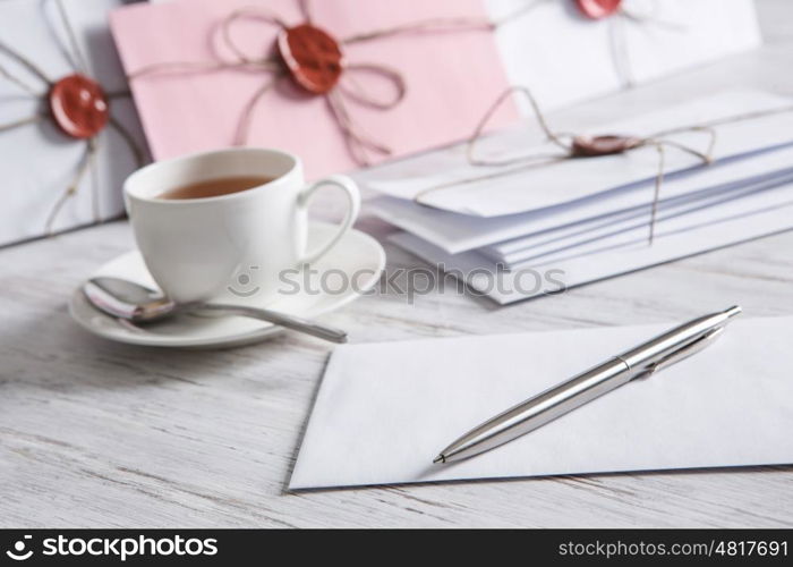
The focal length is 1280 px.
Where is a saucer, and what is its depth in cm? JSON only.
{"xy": [244, 330], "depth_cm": 55.7}
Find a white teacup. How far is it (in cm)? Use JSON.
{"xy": [228, 222], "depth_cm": 55.9}
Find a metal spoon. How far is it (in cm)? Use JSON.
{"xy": [162, 306], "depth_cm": 57.8}
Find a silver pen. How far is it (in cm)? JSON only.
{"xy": [589, 384], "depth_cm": 47.8}
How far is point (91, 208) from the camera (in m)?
0.75
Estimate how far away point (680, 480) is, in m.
0.45
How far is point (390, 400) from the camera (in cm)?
50.1
